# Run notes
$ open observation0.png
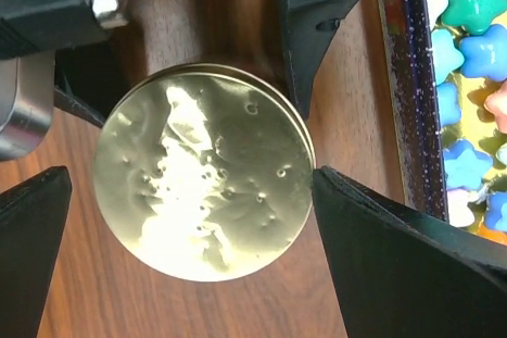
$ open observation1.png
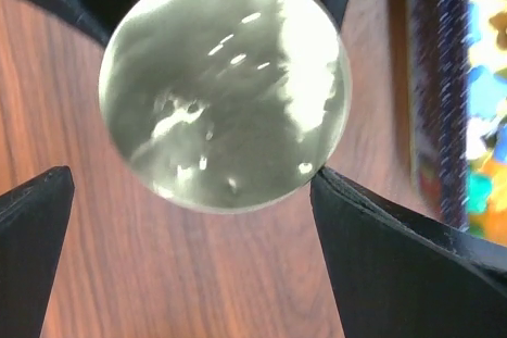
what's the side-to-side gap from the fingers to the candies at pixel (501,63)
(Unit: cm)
Right by 13.3 centimeters
